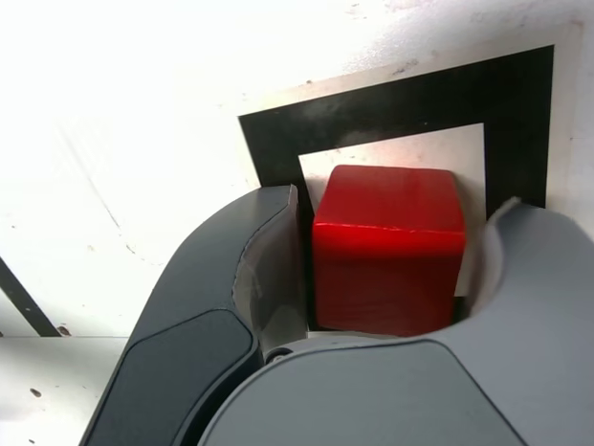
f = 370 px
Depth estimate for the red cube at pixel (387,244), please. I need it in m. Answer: 0.100 meters.
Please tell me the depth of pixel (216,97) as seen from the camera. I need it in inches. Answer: 5.2 inches.
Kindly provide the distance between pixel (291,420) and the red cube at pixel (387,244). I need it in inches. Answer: 2.3 inches.
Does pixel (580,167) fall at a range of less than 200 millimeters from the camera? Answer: Yes.
